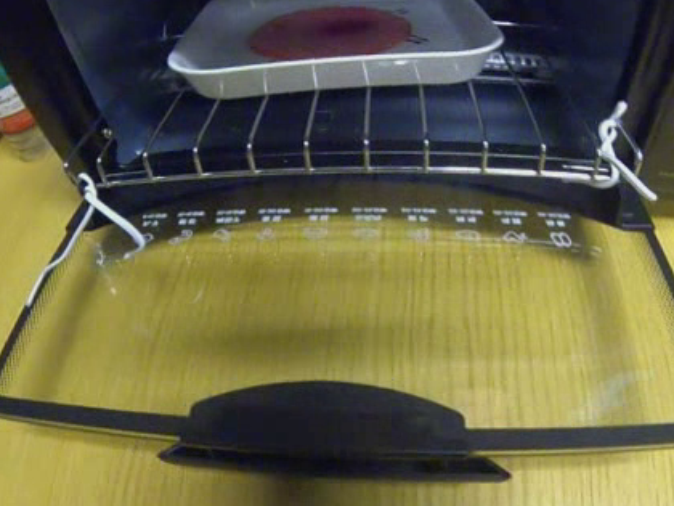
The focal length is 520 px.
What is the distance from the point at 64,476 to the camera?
0.559 feet

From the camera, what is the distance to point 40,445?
18.0 centimetres

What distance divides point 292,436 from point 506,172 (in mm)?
143

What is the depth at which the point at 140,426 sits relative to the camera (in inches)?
6.57

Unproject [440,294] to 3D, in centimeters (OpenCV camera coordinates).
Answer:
(4.4, 2.0, 21.7)

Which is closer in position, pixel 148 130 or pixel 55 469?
pixel 55 469

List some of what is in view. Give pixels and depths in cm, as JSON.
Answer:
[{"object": "door handle", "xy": [332, 428], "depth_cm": 16.1}]

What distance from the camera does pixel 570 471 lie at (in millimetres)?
158

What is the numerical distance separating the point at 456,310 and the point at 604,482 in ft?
0.330

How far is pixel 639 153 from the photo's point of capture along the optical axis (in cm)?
17.5

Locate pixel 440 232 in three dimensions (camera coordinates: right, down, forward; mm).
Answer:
(49, -12, 242)

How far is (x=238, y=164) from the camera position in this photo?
8.46 inches

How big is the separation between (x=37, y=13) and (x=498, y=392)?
0.250 metres

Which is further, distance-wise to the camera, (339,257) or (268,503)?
(339,257)

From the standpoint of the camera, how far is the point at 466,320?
0.207 meters

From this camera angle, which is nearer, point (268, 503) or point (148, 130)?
point (268, 503)

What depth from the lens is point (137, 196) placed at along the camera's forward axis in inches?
9.38

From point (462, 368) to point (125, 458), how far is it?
0.139 metres
